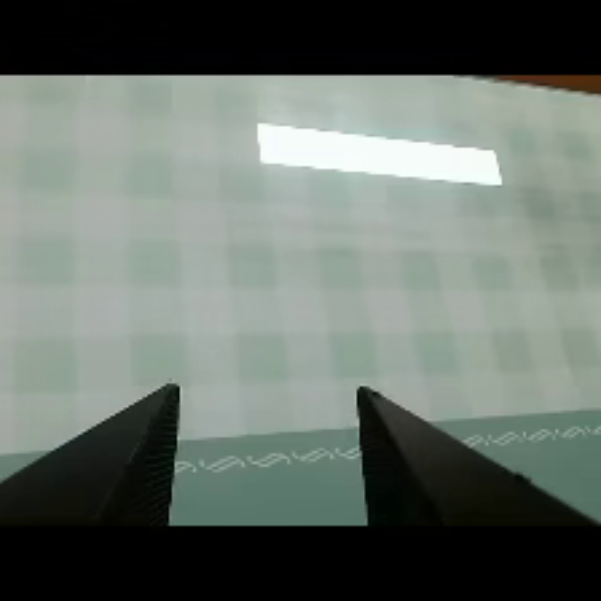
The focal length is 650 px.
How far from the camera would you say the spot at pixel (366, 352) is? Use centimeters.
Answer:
approx. 52.2 cm
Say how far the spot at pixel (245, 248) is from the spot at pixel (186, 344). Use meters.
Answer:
approx. 0.098 m
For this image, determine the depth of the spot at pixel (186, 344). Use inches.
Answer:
approx. 18.7 in
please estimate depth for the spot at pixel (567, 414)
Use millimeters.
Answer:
approx. 568 mm
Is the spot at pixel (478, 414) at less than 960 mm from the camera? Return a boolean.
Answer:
true
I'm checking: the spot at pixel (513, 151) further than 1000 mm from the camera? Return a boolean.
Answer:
false
